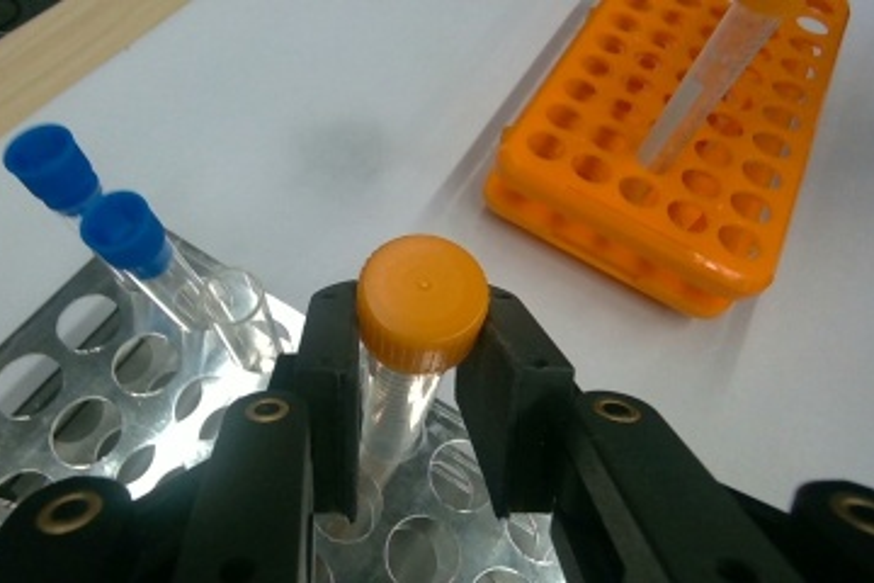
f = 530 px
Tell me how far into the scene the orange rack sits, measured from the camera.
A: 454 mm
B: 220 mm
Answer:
B
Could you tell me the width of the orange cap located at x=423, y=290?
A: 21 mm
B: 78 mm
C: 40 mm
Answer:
A
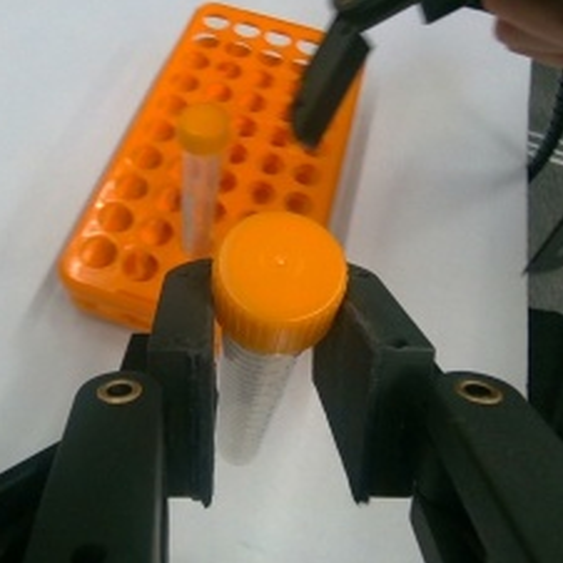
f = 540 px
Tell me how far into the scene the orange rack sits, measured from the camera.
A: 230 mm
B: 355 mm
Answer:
B
